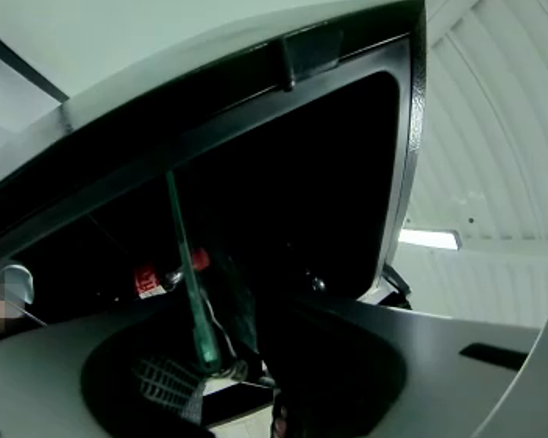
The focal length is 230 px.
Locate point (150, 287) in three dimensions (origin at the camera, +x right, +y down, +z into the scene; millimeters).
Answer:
(-139, 85, 251)

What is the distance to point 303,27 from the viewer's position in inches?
2.96

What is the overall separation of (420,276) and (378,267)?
3.500 metres

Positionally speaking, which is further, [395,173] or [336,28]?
[395,173]

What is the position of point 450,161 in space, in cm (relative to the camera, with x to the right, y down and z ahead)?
(163.6, -45.5, 192.0)

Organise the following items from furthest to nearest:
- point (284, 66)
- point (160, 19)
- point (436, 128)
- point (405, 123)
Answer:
point (436, 128) > point (160, 19) > point (405, 123) > point (284, 66)

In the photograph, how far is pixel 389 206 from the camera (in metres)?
0.205

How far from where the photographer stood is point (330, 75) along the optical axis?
9.5cm

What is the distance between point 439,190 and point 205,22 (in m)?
2.545

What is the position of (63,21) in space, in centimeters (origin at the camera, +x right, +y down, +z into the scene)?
(-58.7, -54.4, 34.8)

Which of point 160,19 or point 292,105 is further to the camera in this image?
point 160,19

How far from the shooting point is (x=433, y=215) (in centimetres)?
248.5

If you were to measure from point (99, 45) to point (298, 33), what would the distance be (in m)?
0.867

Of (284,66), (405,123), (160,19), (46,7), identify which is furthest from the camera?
(160,19)

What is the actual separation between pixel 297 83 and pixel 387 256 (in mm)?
255

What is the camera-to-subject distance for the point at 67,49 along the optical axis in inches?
17.31

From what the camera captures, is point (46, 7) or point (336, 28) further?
point (46, 7)

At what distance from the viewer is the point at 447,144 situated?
1.852 metres

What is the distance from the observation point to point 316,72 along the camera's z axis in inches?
3.55

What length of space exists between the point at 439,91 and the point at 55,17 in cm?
242.3

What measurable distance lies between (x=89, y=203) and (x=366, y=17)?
15.0 cm

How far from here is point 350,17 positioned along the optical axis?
8.0 cm

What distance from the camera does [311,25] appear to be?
7.6 cm
